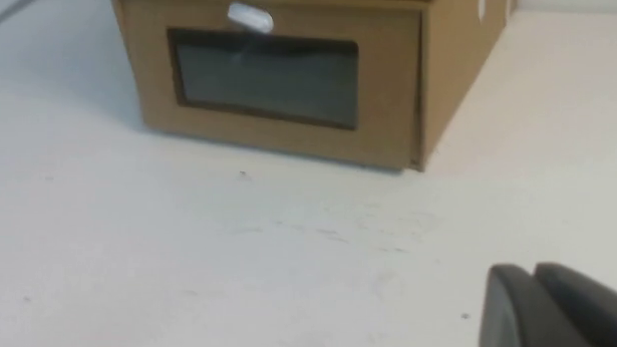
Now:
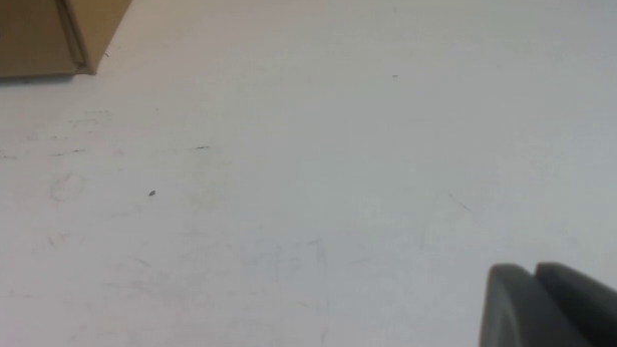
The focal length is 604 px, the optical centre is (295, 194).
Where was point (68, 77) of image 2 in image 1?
[399, 170]
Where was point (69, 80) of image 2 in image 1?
[399, 173]
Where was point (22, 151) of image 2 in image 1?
[354, 237]
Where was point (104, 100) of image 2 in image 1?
[429, 202]
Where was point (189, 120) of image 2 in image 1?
[507, 245]
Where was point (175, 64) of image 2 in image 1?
[499, 177]
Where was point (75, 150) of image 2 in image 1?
[398, 249]
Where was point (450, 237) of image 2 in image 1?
out of view
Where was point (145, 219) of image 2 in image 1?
[456, 344]
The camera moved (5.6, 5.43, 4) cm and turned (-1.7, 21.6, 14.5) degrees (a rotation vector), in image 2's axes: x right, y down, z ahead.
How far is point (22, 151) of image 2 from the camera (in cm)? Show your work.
In image 1: (354, 237)
Lens distortion: small
Without the rotation = (354, 237) rotated by (1.7, -21.6, -14.5) degrees = (131, 233)
Shift in x = 131 - 22 = 109 px
Pixels from centre = 131 - 295 = -164 px
Depth = (focal length * move right - pixels from centre * move ahead) / shift = (604 * 5.6 - (-164) * 4) / 109 = (3382.4 - (-656)) / 109 = 4038.4 / 109 = 37.0 cm
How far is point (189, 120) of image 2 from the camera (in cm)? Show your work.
In image 1: (507, 245)
Lens distortion: small
Without the rotation = (507, 245) rotated by (1.7, -21.6, -14.5) degrees = (277, 201)
Shift in x = 277 - 189 = 88 px
Pixels from centre = 277 - 295 = -18 px
Depth = (focal length * move right - pixels from centre * move ahead) / shift = (604 * 5.6 - (-18) * 4) / 88 = (3382.4 - (-72)) / 88 = 3454.4 / 88 = 39.3 cm
